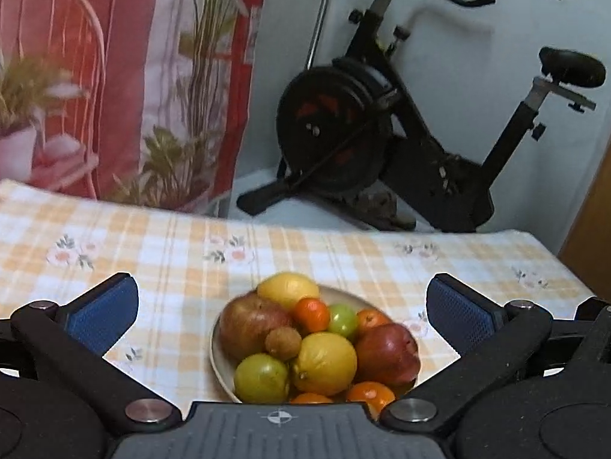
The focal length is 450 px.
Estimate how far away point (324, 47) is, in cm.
183.9
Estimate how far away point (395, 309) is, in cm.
50.2
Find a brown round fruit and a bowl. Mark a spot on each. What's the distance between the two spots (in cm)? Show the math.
Brown round fruit: pixel (251, 316), depth ≈ 37.1 cm
Bowl: pixel (224, 368), depth ≈ 36.1 cm
Offset in the image plane ≈ 5.2 cm
Depth offset = 37.1 - 36.1 = 1.0 cm
Straight-line distance = √(offset in the image plane² + depth offset²) = √(5.2² + 1.0²) = 5.3 cm
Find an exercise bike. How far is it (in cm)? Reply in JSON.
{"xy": [341, 145], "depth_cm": 154.9}
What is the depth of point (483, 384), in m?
0.065
